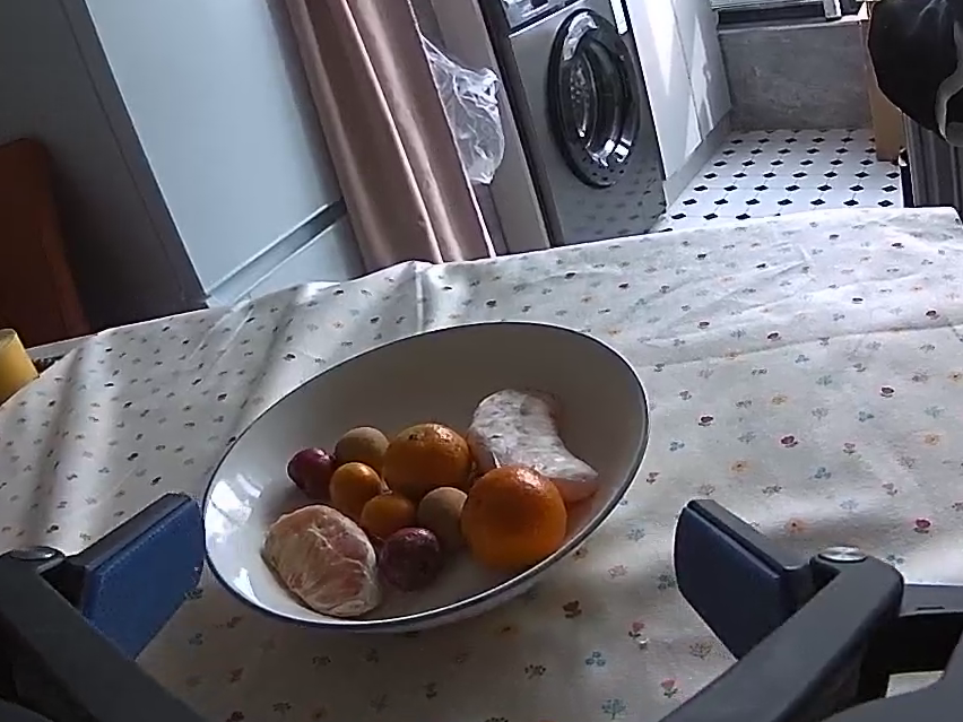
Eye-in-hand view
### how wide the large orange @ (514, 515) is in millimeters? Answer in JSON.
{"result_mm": 40}

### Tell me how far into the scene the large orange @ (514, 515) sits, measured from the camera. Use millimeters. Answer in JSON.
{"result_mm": 312}

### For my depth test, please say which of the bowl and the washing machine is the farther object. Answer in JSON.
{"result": "washing machine"}

